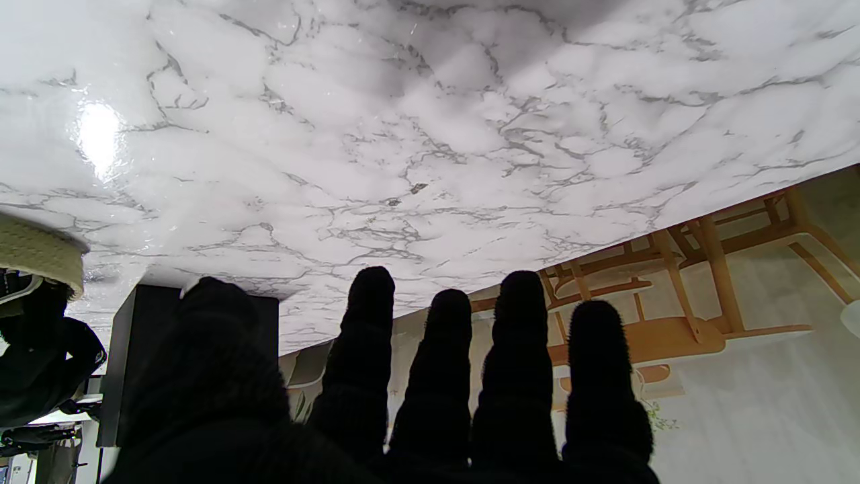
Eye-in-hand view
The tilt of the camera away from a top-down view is 67°.
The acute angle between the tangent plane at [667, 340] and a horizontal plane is 83°.
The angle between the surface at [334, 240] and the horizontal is 0°.
